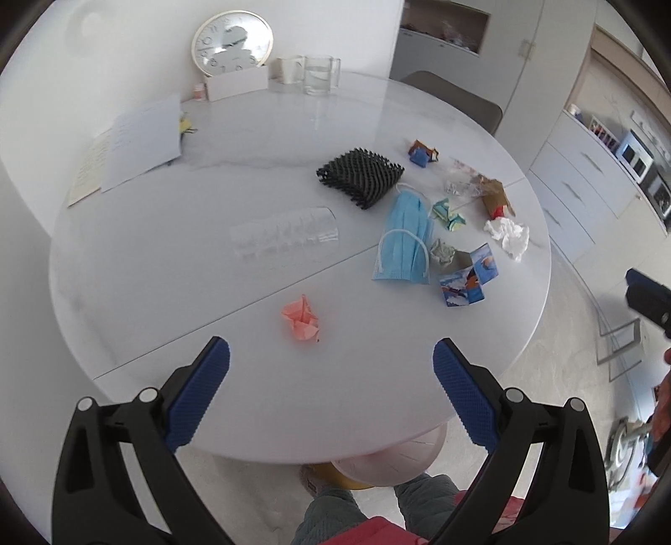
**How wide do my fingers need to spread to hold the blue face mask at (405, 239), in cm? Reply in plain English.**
From the image, the width of the blue face mask at (405, 239) is estimated at 6.2 centimetres.

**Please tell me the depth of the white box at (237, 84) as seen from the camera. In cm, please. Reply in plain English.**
Seen from the camera, the white box at (237, 84) lies at a depth of 59.4 centimetres.

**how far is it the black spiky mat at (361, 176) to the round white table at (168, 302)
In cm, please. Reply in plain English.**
The distance from the black spiky mat at (361, 176) to the round white table at (168, 302) is 32.7 centimetres.

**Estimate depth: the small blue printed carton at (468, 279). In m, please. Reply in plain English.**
From where the picture was taken, the small blue printed carton at (468, 279) is about 0.274 metres away.

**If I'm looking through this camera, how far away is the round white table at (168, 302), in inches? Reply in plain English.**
From the viewpoint of this photo, the round white table at (168, 302) is 10.7 inches away.

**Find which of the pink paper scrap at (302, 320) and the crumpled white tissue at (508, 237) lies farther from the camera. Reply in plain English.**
Out of the pink paper scrap at (302, 320) and the crumpled white tissue at (508, 237), the one further from the camera is the crumpled white tissue.

